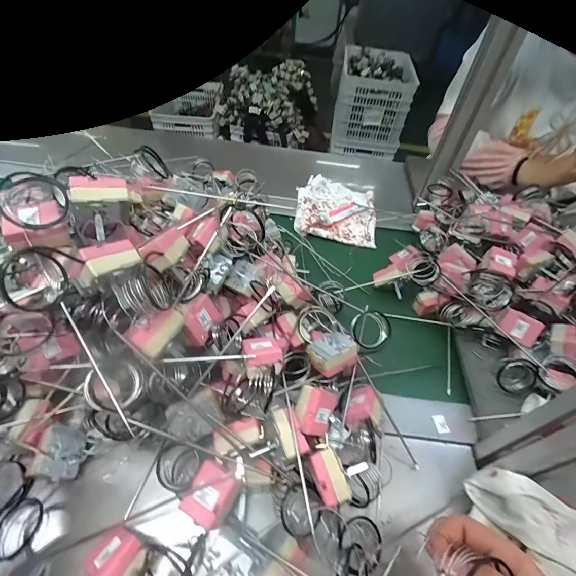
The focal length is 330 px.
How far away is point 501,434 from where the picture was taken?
34.0cm

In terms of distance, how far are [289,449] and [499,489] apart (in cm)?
20.1

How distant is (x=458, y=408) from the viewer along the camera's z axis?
406mm

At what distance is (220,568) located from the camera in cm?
27.1

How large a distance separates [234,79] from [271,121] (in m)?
0.300

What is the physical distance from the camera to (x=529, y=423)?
31.3cm

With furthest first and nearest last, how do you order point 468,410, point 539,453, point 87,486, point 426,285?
1. point 426,285
2. point 468,410
3. point 87,486
4. point 539,453

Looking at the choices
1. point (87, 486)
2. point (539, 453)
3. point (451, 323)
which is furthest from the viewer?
point (451, 323)

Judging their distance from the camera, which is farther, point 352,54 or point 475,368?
point 352,54

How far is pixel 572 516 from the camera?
0.295 m

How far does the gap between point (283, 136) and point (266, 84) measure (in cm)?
25.8

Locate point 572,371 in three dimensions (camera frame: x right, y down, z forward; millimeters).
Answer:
(327, 96, 379)

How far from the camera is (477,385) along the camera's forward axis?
1.360ft

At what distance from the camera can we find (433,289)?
1.606 feet

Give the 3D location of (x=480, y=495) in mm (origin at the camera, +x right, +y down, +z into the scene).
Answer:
(187, 201, 320)

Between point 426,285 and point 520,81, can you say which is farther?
point 520,81

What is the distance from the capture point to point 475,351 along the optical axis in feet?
1.451

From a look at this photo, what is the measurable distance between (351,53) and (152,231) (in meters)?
1.789

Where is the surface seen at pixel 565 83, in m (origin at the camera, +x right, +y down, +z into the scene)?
(0.529, -0.390, 0.630)

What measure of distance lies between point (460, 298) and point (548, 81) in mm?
557

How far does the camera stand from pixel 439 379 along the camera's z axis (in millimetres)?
443

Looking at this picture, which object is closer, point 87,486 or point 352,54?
point 87,486

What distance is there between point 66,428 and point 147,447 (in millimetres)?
80
